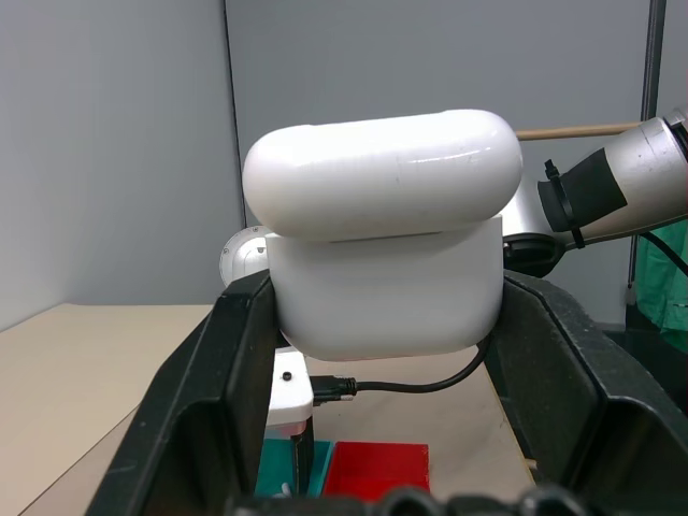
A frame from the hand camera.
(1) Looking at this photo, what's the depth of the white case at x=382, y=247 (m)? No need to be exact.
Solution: It's about 0.09 metres away.
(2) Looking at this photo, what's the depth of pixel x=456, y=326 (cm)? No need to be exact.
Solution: Looks like 9 centimetres.
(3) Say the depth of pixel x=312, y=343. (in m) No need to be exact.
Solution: Depth: 0.09 metres.
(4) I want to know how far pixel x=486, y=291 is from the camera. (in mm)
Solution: Depth: 86 millimetres.
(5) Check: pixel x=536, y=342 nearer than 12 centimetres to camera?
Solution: Yes
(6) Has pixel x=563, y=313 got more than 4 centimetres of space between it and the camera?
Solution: Yes
